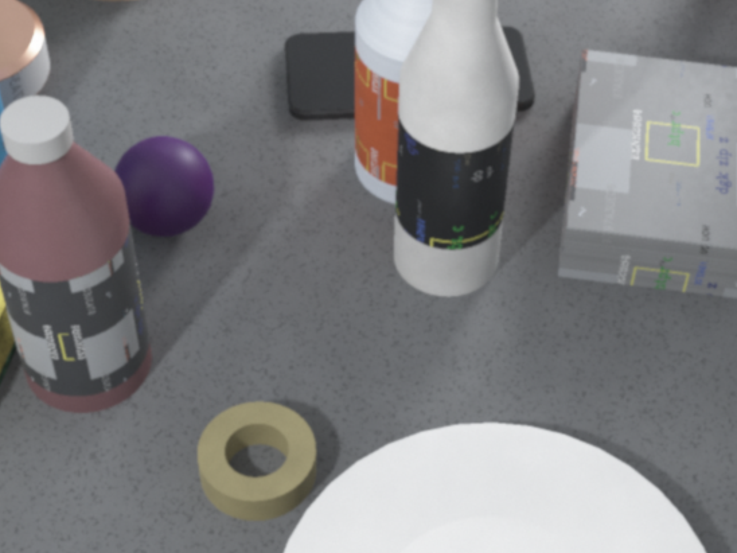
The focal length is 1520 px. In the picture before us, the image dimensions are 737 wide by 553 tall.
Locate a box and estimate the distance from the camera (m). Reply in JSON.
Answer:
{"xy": [663, 175], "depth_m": 0.855}

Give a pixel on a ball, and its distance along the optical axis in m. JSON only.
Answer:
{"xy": [166, 186], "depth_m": 0.837}

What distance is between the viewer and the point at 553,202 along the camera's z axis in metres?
0.899

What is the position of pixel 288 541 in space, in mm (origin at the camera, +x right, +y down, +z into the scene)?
(-38, 127, 731)

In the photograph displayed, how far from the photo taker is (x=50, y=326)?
0.744m

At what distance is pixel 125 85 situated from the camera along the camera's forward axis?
95.8 cm

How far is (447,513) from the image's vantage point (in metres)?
0.757

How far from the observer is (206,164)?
85.8 cm

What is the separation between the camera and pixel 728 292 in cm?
85.0

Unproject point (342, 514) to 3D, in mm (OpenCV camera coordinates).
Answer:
(-13, 116, 745)

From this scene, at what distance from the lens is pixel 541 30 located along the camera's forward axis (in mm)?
996

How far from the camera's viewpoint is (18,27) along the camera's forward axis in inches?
36.93

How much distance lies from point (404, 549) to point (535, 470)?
78 mm
